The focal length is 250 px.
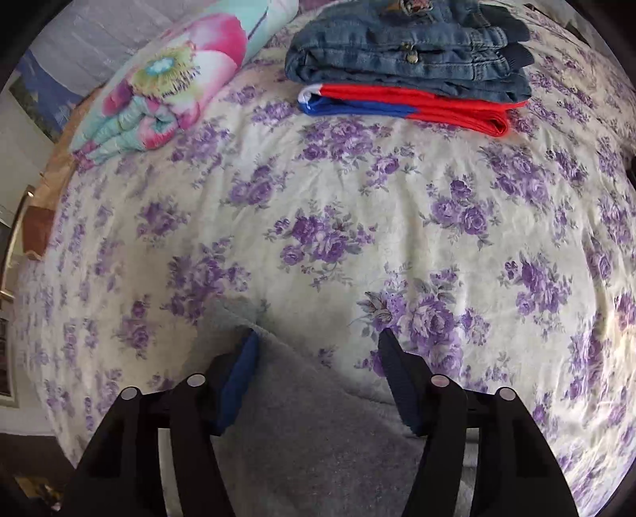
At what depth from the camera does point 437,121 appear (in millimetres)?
175

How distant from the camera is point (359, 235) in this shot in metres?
0.16

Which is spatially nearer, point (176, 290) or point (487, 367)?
point (487, 367)

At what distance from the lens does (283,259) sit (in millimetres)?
169

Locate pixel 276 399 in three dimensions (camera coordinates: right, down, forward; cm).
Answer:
(-2.3, 6.9, 11.7)

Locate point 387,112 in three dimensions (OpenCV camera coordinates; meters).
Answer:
(0.063, -0.148, 0.187)

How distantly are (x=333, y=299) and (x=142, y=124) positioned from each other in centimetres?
32.2

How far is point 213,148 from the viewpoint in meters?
0.22

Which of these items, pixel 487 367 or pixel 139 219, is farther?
pixel 139 219

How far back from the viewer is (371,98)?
0.18m

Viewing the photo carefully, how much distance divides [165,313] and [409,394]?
0.628 feet

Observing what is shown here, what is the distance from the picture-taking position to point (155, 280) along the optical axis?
184 millimetres

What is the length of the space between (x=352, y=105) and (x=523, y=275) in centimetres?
20.8

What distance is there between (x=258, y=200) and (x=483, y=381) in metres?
0.21

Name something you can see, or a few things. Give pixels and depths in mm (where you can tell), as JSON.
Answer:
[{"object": "rolled quilt", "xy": [167, 87], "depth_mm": 172}, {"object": "stacked jeans", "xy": [409, 52]}]

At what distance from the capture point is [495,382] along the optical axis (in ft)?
0.37

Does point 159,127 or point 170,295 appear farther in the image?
point 159,127

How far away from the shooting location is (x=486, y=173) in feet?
0.49
